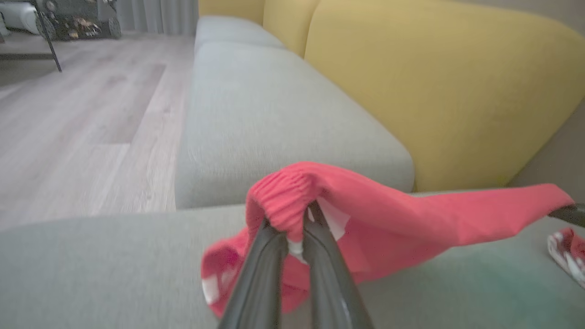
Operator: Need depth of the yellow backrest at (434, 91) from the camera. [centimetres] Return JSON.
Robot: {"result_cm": 55.3}
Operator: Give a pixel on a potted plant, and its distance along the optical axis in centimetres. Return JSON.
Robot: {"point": null, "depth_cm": null}
